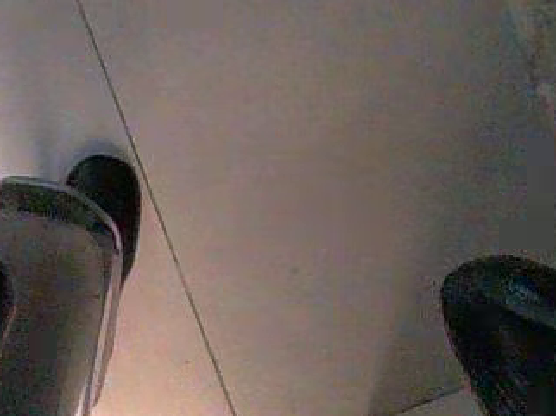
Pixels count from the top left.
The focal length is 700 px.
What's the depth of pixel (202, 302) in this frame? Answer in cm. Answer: 60.0
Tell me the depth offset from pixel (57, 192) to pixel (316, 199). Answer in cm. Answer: 36.3
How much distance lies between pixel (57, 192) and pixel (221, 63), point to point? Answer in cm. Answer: 35.1
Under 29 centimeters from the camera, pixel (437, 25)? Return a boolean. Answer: False
